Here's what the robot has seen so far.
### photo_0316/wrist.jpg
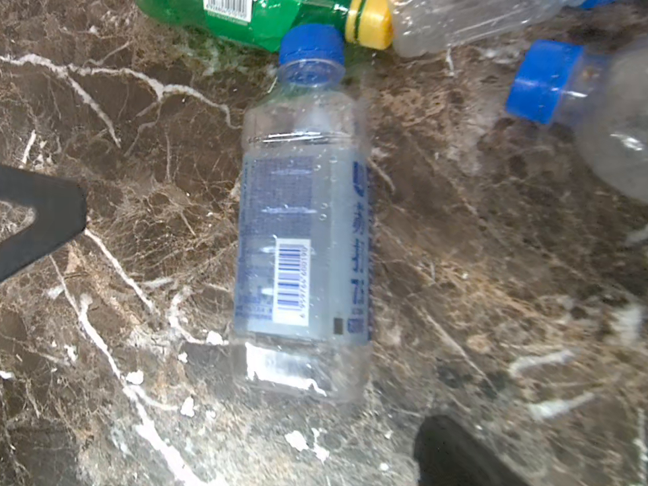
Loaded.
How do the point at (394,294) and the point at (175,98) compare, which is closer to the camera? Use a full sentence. Comparing the point at (394,294) and the point at (175,98), the smaller distance from the camera belongs to the point at (394,294).
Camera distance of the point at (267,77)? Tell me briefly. The point at (267,77) sits 26.5 cm from the camera.
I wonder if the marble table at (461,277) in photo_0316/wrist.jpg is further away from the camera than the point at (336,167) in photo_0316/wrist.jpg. Yes.
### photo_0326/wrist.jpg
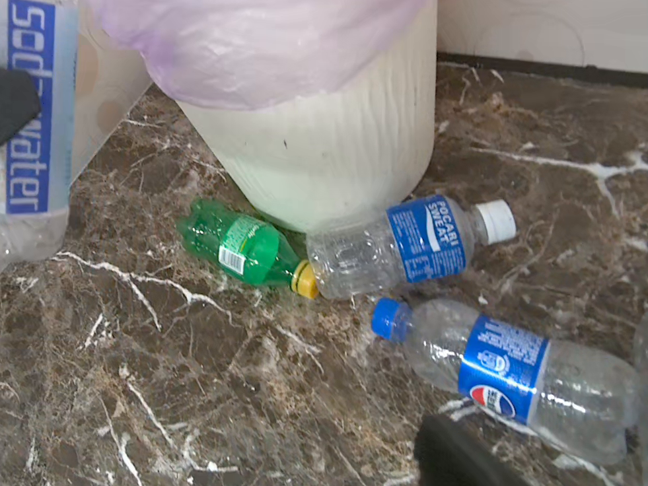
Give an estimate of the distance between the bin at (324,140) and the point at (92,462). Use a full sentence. The point at (92,462) lies at a distance from the bin at (324,140) of about 36.6 cm.
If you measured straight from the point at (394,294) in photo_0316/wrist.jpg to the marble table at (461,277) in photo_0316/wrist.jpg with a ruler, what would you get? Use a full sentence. The Euclidean distance from the point at (394,294) in photo_0316/wrist.jpg to the marble table at (461,277) in photo_0316/wrist.jpg measures 3.0 cm.
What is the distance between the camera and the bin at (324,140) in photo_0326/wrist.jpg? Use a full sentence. The bin at (324,140) in photo_0326/wrist.jpg has a depth from the camera of 35.4 cm.
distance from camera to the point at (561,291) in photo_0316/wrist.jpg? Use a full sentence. The point at (561,291) in photo_0316/wrist.jpg is at a depth of 22.6 cm.
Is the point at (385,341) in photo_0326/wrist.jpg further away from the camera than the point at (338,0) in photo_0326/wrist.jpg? Yes.
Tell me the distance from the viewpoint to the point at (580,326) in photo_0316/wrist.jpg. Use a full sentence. The point at (580,326) in photo_0316/wrist.jpg has a depth from the camera of 22.3 cm.
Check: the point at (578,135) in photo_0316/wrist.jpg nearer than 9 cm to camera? No.
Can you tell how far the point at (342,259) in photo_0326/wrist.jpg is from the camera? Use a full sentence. The point at (342,259) in photo_0326/wrist.jpg lies at roughly 40.1 cm from the camera.
